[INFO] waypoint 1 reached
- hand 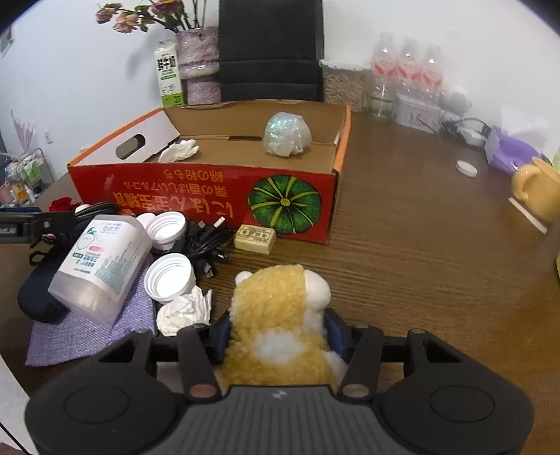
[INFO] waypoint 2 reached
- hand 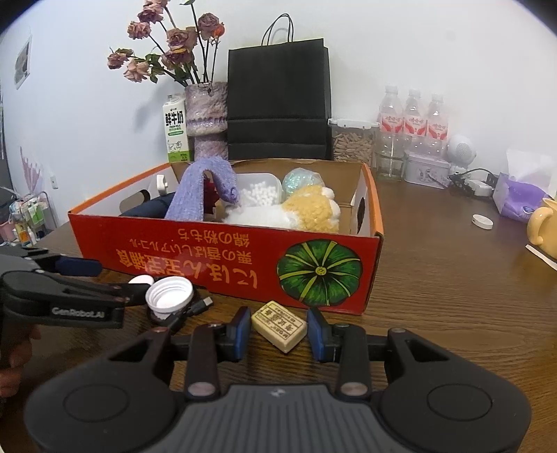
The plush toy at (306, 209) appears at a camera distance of 23.2cm.
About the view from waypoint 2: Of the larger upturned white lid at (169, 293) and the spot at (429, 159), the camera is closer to the larger upturned white lid at (169, 293).
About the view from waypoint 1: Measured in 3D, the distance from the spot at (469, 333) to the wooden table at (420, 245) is 9.7cm.
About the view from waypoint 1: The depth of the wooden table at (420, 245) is 22.2cm.
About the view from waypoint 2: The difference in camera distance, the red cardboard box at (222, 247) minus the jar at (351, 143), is -35.0cm.
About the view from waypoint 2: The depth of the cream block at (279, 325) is 15.5cm.
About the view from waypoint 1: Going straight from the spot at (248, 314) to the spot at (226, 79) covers 64.6cm.
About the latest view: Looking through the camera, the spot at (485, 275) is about 22.1cm away.
